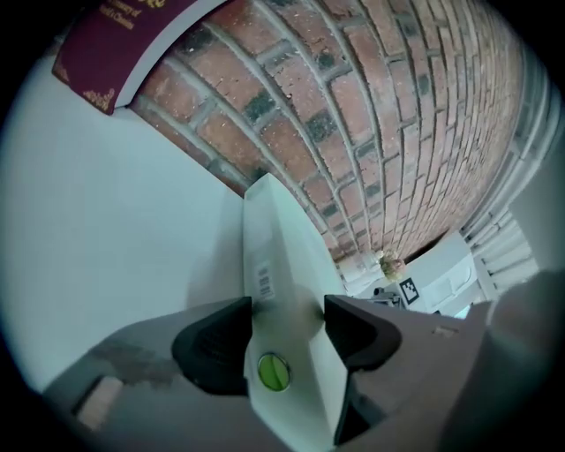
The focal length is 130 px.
hey which is further back, the spot at column 274, row 113 or the spot at column 350, row 209
the spot at column 350, row 209
hey which is further back, the spot at column 342, row 233 or the spot at column 330, row 335
the spot at column 342, row 233
hey which is further back, the spot at column 375, row 248 or the spot at column 362, row 197
the spot at column 375, row 248
Quick one: depth of the spot at column 390, row 202? (Unit: metres) Round it.
0.32 m
Give me the direct distance from the spot at column 274, row 113 to the spot at column 390, row 202. (Unit: metres) Round it.
0.37 m
